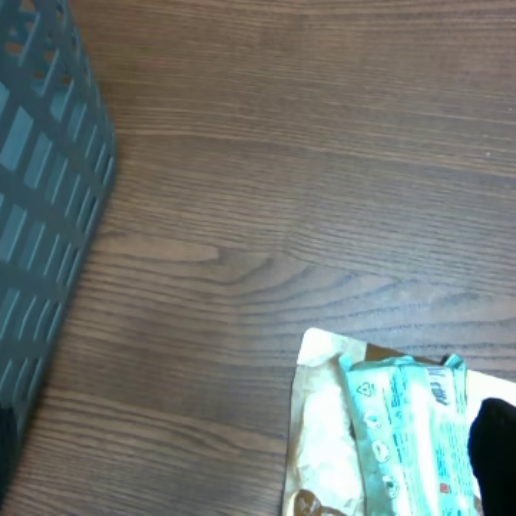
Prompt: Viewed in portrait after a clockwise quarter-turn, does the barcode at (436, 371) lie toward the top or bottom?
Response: Bottom.

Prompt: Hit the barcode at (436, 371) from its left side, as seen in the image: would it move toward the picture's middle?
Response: No.

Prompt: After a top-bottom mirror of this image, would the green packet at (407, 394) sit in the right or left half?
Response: Right.

